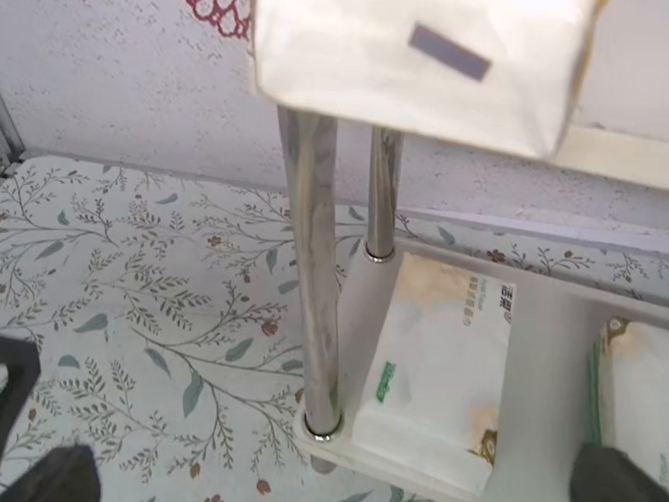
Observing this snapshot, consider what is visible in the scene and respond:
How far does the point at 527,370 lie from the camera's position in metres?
0.42

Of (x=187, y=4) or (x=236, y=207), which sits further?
(x=236, y=207)

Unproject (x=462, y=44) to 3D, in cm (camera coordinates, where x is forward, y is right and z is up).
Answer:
(11.7, 3.0, 4.6)

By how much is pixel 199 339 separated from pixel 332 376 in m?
0.21

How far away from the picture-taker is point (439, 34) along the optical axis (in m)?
0.12

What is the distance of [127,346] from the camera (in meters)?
0.51

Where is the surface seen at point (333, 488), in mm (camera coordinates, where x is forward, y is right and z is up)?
(433, -1, -172)

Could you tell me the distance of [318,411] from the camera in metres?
0.37

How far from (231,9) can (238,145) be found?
6.59 inches

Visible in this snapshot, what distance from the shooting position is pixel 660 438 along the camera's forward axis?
1.063 ft

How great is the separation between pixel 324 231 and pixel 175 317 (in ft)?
1.07

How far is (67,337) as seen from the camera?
51.5cm

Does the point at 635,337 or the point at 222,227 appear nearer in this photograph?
the point at 635,337

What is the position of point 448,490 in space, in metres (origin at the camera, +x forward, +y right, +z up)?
(0.364, 0.075, -0.146)

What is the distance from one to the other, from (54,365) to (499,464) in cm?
39.8

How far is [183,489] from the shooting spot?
432 millimetres

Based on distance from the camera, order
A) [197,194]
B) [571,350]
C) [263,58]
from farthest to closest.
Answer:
[197,194], [571,350], [263,58]

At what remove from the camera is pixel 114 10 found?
53.9 centimetres

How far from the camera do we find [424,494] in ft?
1.23

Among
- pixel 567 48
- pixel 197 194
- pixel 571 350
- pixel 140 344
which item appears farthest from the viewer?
pixel 197 194

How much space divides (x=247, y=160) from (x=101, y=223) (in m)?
0.19

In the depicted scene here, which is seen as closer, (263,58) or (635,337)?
(263,58)

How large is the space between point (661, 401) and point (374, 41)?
32.1 cm
